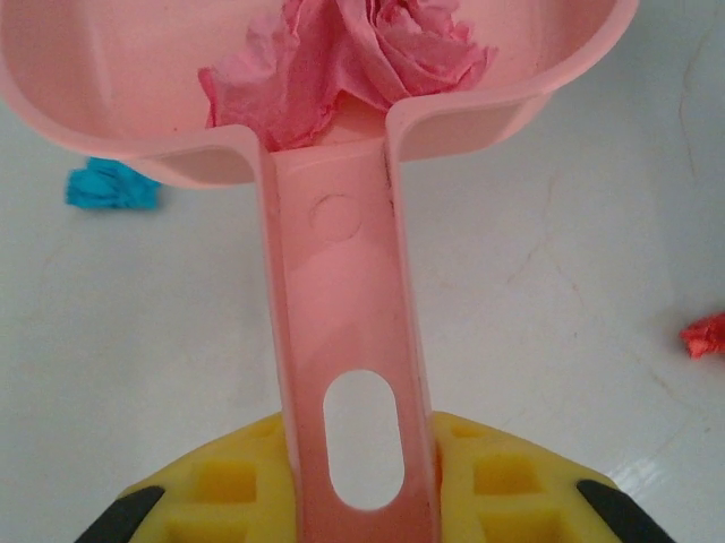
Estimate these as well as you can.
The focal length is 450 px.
* **depth of the pink paper wad @ (x=340, y=62):** 10.8 cm
* **distant one of the pink dustpan @ (x=125, y=80), pixel (x=668, y=184):** pixel (x=668, y=184)
* **less depth (pixel (x=403, y=263) vs pixel (x=185, y=50)):** pixel (x=403, y=263)
